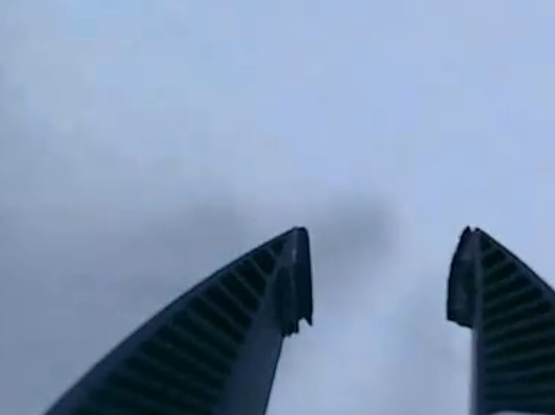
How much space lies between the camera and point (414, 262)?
0.150 m

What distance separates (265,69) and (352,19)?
0.073ft

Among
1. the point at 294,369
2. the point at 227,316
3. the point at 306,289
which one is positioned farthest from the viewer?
the point at 294,369

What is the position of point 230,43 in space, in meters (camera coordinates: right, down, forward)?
(-0.010, -0.036, 0.140)

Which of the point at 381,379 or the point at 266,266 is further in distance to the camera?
the point at 381,379

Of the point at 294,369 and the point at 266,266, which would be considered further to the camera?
the point at 294,369

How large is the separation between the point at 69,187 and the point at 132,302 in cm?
2.9

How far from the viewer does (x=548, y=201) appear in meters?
0.147

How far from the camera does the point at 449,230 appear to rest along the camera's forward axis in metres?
0.148

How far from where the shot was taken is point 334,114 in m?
0.143

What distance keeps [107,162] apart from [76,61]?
0.023m

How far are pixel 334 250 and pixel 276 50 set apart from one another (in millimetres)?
47

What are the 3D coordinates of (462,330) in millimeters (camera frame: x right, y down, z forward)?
(44, 29, 152)

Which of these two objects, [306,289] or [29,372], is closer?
[306,289]

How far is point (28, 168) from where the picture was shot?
0.147 meters

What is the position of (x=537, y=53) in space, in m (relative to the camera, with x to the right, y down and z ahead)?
(0.059, -0.035, 0.140)

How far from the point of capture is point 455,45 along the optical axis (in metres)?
0.140

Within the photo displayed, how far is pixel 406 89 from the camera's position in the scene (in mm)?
142

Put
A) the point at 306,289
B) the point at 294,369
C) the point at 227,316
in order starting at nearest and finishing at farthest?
the point at 227,316 < the point at 306,289 < the point at 294,369

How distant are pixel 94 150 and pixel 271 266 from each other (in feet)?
0.171

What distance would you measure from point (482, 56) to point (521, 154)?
2.5 centimetres

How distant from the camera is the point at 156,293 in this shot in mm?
151

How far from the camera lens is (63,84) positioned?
143mm
